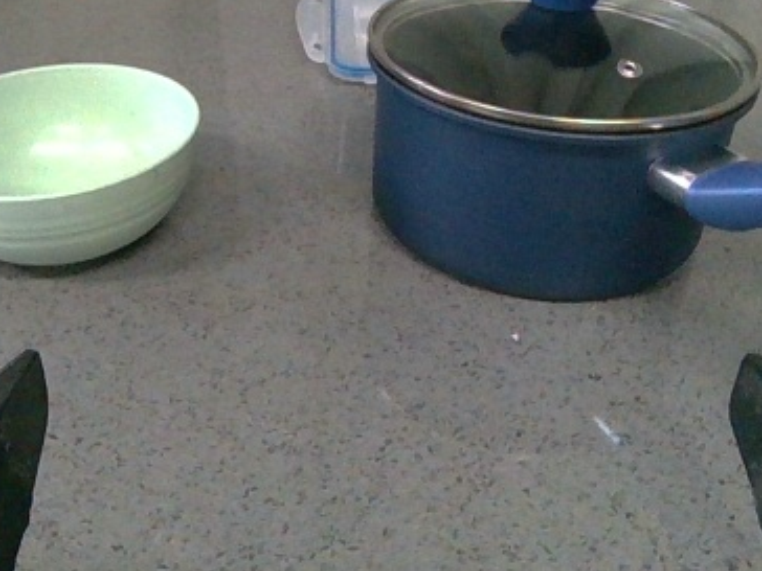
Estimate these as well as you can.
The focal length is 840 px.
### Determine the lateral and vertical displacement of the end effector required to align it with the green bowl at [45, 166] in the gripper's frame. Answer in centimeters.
The in-plane displacement from the gripper axis to the green bowl at [45, 166] amounts to 14.4 cm to the left and 13.8 cm down.

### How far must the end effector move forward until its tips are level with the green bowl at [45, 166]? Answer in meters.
Counting only the direction the gripper points, the green bowl at [45, 166] is ahead of the jaw tips by 0.305 m.

